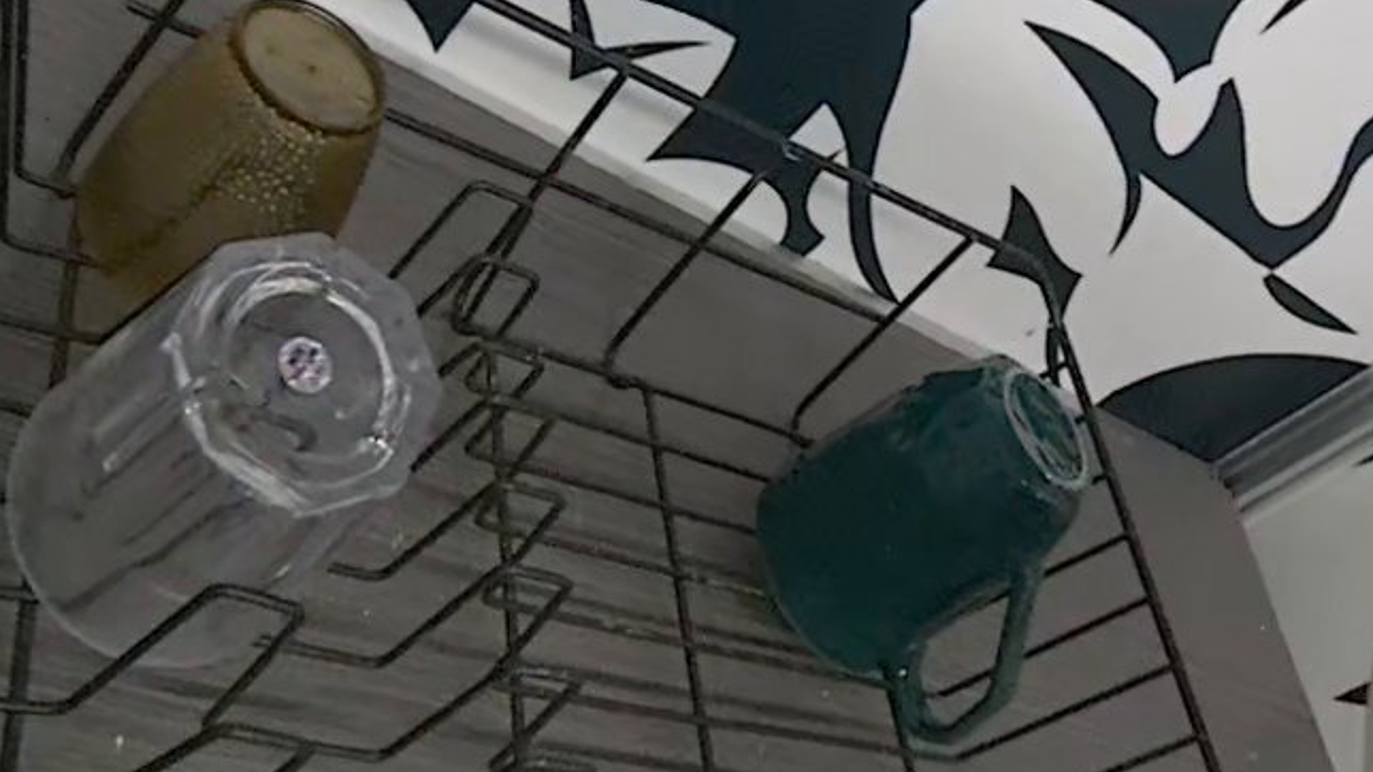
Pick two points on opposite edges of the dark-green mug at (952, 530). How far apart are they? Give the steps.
Real size: about 13.0 cm
Endpoints: (822, 661), (1071, 412)
Apparent size = sqrt((1071 - 822)^2 + (661 - 412)^2) = 352 px
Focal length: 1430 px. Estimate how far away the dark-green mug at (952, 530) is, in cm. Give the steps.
Distance from the camera = focal length * real size / apparent size = 1430 * 13.0 / 352 = 52.8 cm
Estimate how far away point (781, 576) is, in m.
0.55
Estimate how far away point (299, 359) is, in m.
0.34
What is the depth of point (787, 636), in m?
0.59
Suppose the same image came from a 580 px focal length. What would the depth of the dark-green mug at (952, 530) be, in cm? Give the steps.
Distance from the camera = focal length * real size / apparent size = 580 * 13.0 / 352 = 21.4 cm
